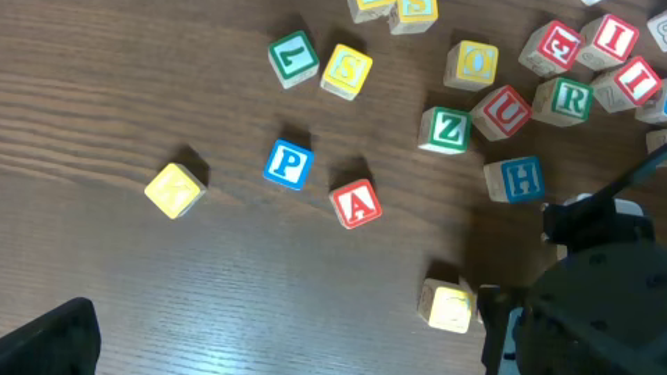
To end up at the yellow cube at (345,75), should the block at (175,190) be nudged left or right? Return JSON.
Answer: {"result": "right"}
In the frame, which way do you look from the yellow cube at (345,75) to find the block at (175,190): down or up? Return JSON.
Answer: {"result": "down"}
